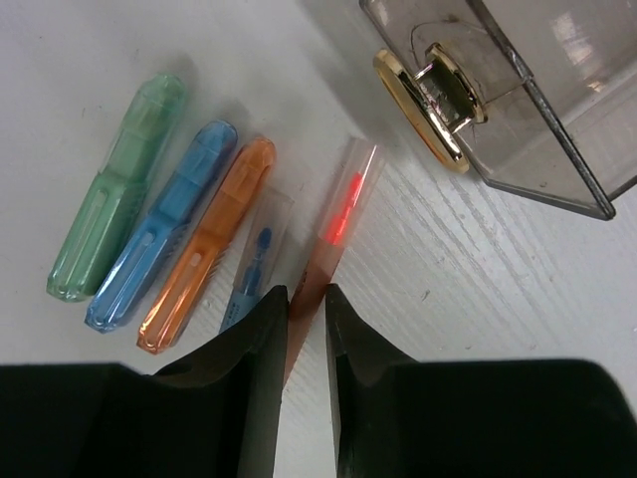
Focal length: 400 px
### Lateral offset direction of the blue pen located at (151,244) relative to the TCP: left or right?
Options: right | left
left

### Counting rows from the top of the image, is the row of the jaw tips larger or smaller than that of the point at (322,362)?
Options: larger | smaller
smaller

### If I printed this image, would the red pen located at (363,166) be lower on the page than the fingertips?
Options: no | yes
no

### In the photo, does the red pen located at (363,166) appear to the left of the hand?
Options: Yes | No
No

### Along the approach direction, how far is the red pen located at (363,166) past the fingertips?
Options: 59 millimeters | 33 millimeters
33 millimeters

